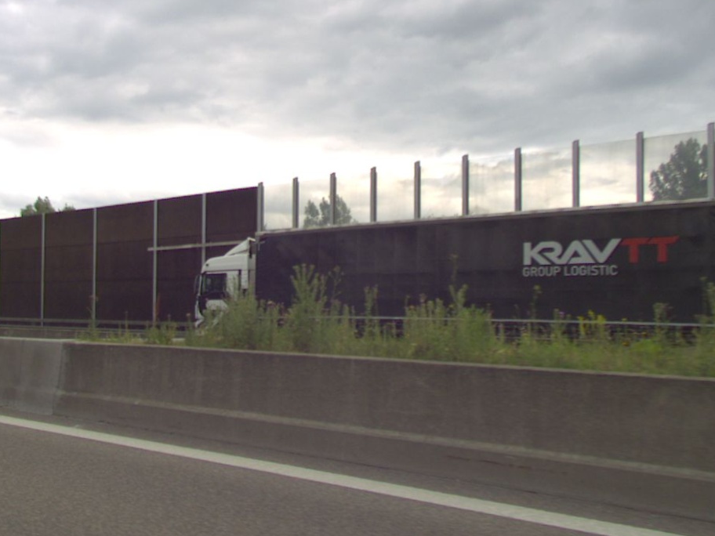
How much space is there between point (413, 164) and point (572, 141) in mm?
6016

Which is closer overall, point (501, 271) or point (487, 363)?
point (487, 363)

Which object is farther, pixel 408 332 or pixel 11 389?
pixel 11 389

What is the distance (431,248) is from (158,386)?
46.1ft

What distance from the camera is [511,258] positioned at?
2045cm

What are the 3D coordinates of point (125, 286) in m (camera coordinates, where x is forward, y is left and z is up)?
(40.05, 12.25, -0.95)

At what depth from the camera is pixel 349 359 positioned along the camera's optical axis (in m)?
7.38

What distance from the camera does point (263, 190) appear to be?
117 ft

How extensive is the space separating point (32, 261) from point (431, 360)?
140 feet

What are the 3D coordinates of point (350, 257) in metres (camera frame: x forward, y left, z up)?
(22.96, 0.25, 0.29)

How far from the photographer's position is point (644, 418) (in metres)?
5.79

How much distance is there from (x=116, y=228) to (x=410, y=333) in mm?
34206

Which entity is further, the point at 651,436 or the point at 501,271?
the point at 501,271

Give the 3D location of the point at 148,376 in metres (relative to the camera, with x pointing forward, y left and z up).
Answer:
(8.52, 2.35, -1.19)

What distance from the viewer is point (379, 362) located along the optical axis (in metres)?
6.98

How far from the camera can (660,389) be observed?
575 cm

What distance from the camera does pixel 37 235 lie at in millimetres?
44709

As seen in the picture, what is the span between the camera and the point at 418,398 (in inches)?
264

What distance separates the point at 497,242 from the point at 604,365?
13460 millimetres

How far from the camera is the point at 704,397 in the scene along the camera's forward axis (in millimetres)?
5601

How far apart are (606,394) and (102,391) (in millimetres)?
5736

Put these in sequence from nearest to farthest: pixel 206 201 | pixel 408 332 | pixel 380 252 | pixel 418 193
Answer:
pixel 408 332 < pixel 380 252 < pixel 418 193 < pixel 206 201

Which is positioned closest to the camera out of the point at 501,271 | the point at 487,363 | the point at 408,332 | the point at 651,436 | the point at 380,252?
the point at 651,436
